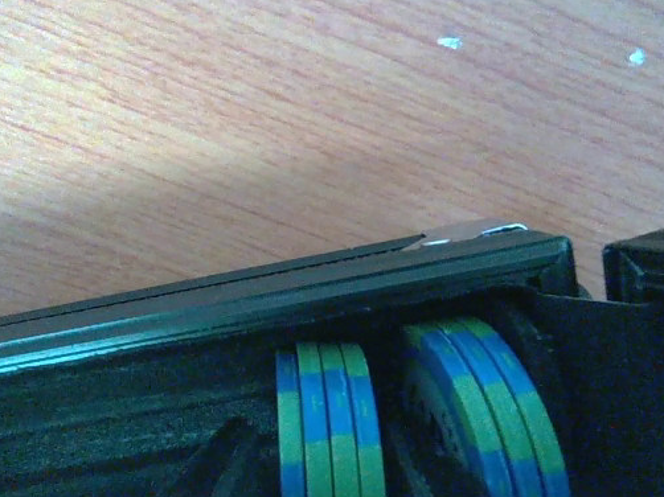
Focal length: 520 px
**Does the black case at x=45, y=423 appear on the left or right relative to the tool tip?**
Left.

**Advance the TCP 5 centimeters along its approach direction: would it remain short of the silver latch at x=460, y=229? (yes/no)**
No.

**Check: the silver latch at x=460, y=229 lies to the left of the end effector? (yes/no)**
No.

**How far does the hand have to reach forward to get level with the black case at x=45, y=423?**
0.009 meters.

